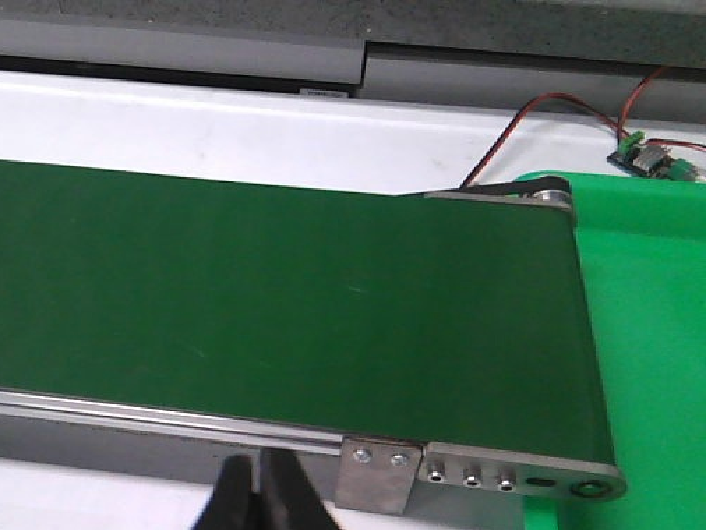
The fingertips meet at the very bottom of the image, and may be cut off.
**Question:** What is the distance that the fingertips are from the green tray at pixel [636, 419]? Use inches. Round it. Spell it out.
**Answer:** Twelve inches.

